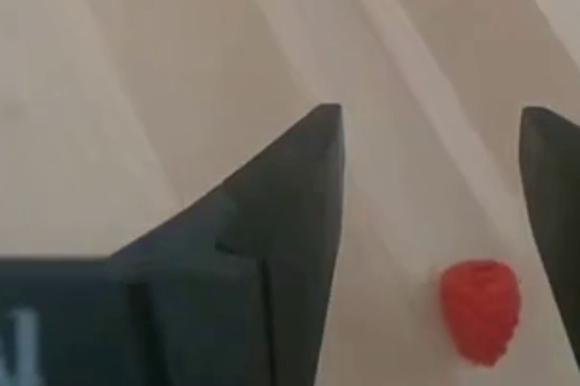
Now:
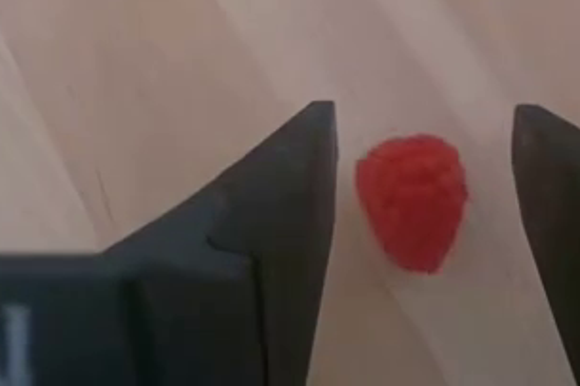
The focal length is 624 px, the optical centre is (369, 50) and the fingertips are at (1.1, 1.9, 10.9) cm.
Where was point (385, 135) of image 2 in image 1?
[456, 259]
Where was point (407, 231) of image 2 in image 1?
[472, 330]
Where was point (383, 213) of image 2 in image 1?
[455, 315]
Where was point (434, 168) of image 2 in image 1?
[495, 284]
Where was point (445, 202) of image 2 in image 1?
[504, 309]
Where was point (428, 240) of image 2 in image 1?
[488, 338]
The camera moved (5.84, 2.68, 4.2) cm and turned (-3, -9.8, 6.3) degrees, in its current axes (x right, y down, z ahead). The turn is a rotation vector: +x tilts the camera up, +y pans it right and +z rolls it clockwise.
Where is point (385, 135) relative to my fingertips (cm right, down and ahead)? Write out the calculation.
Match in image 1: (456, 259)
Lens distortion: small
Without the rotation = (456, 259) rotated by (3, 9.8, -6.3) degrees = (588, 214)
Parallax in x = 588 - 385 = 203 px
Pixels from centre = 588 - 369 = 219 px
Depth = (focal length * move right - pixels from centre * move ahead) / parallax = (624 * 5.84 - 219 * 4.2) / 203 = (3644.16 - 919.8) / 203 = 2724.36 / 203 = 13.4 cm
Right of the camera = (x - centre x) * depth / focal length = (385 - 369) * 13.4 / 624 = 0.3 cm
Down from the camera = (y - centre y) * depth / focal length = (135 - 50) * 13.4 / 624 = 1.8 cm
From the fingertips = (right, down, depth) - fingertips = (0.3, 1.8, 13.4) - (1.1, 1.9, 10.9) = (-0.8, -0.1, 2.5) cm
If I closed now, would that point be between the fingertips? no
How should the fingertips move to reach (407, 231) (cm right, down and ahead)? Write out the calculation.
Match in image 1: (472, 330)
Lens distortion: small
Without the rotation = (472, 330) rotated by (3, 9.8, -6.3) degrees = (612, 285)
Parallax in x = 612 - 407 = 205 px
Pixels from centre = 612 - 369 = 243 px
Depth = (focal length * move right - pixels from centre * move ahead) / parallax = (624 * 5.84 - 243 * 4.2) / 205 = (3644.16 - 1020.6) / 205 = 2623.56 / 205 = 12.8 cm
Right of the camera = (x - centre x) * depth / focal length = (407 - 369) * 12.8 / 624 = 0.8 cm
Down from the camera = (y - centre y) * depth / focal length = (231 - 50) * 12.8 / 624 = 3.7 cm
From the fingertips = (right, down, depth) - fingertips = (0.8, 3.7, 12.8) - (1.1, 1.9, 10.9) = (-0.3, 1.8, 1.9) cm
If I closed now, would that point be between the fingertips? no
